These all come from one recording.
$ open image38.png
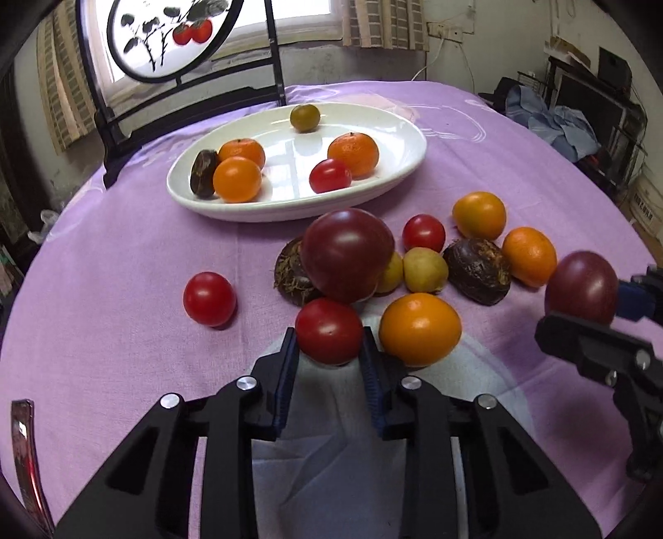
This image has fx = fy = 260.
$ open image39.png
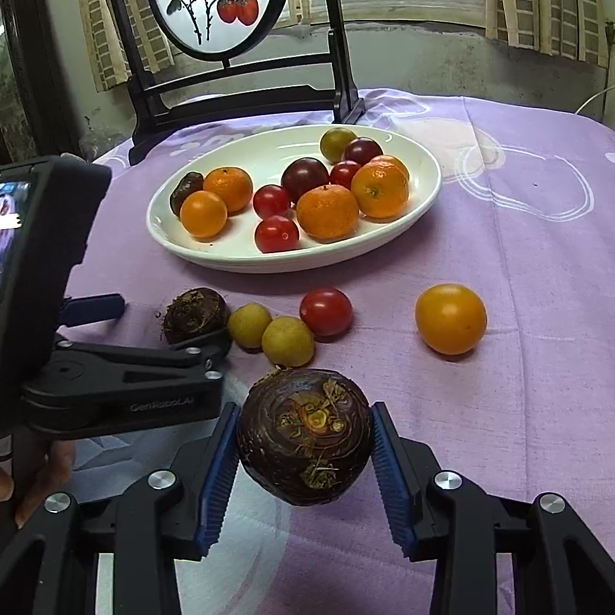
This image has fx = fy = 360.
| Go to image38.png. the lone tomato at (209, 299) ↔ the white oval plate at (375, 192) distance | 0.121 m |
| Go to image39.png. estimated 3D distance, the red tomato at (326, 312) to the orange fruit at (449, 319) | 0.066 m |
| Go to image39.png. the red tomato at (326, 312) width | 0.028 m |
